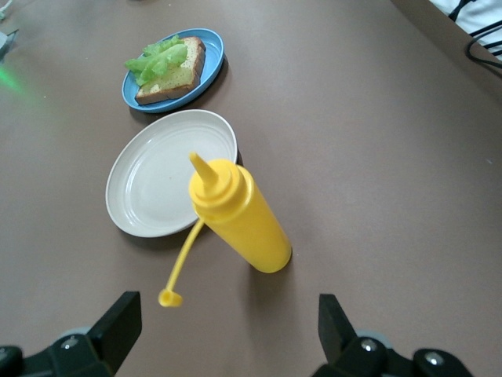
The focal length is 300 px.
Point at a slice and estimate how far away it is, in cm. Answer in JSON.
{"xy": [182, 78], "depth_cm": 50.1}
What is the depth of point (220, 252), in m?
0.346
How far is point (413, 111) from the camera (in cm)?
35.6
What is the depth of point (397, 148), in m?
0.339
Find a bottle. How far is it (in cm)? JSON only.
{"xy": [229, 202], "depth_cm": 19.7}
